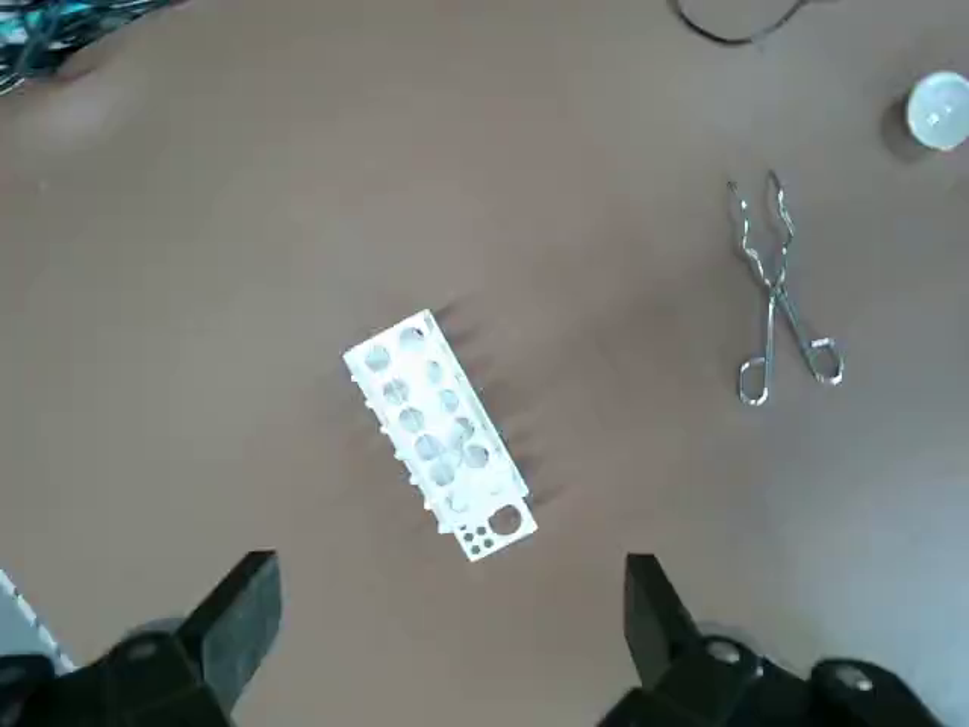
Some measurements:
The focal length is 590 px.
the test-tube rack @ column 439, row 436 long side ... 8.6 inches
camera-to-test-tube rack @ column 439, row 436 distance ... 20.6 inches
